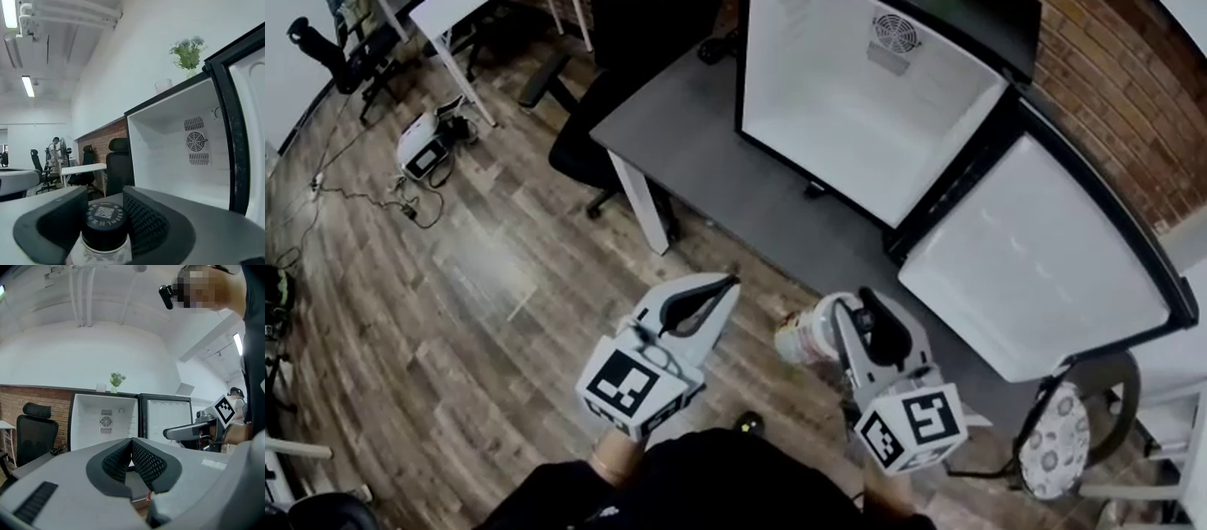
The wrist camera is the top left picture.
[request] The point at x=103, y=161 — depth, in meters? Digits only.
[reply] 2.425
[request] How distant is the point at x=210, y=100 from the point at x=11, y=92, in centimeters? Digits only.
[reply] 582.9
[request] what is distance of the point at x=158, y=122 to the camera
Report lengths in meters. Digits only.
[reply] 0.645
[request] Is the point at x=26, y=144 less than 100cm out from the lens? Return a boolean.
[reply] false
